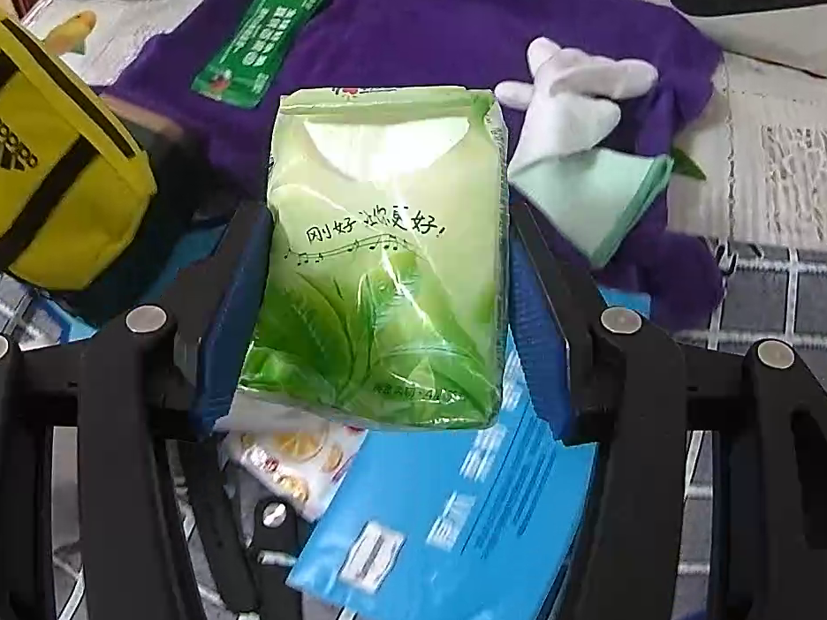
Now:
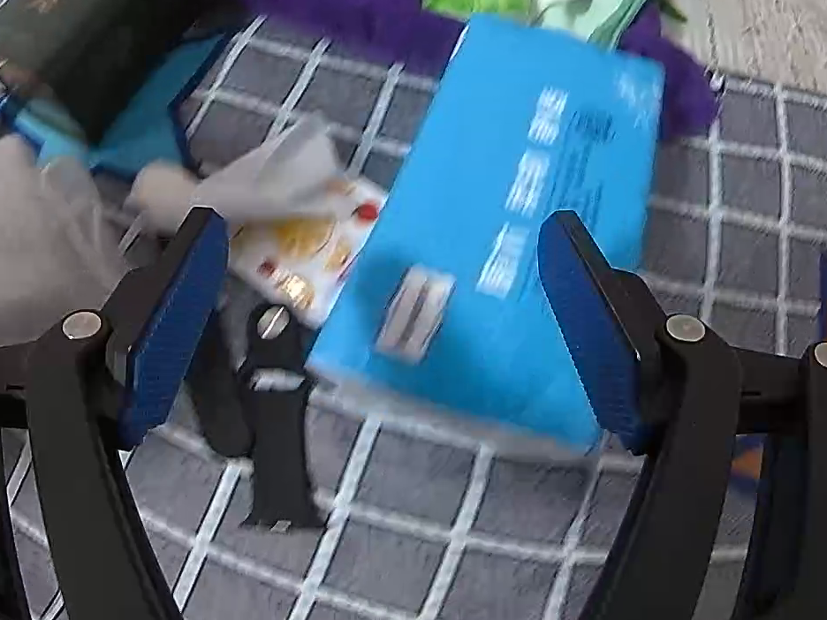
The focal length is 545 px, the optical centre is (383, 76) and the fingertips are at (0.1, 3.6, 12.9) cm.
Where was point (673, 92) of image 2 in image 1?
[676, 284]
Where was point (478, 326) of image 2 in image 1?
[421, 573]
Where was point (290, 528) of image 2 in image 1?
out of view
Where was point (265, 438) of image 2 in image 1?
[269, 602]
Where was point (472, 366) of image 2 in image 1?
[413, 603]
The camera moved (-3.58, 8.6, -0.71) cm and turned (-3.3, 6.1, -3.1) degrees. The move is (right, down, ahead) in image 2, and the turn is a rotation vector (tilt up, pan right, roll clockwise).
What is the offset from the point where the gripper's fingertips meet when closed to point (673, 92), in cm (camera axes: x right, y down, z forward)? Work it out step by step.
Match in image 1: (676, 284)
Lens distortion: too large to triangulate
Depth by eye: about 24.4 cm
Right of the camera: about 14.5 cm
Down from the camera: about 0.8 cm
From the fingertips = (right, down, depth) - fingertips = (14.5, 0.8, 24.4) - (0.1, 3.6, 12.9) = (14.4, -2.8, 11.5) cm
Between the fingers? no
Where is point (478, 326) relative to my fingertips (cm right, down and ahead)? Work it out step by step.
Match in image 1: (421, 573)
Lens distortion: too large to triangulate
Depth by eye: about 14.1 cm
Right of the camera: about 2.7 cm
Down from the camera: about 7.1 cm
From the fingertips = (right, down, depth) - fingertips = (2.7, 7.1, 14.1) - (0.1, 3.6, 12.9) = (2.6, 3.5, 1.2) cm
Between the fingers? no
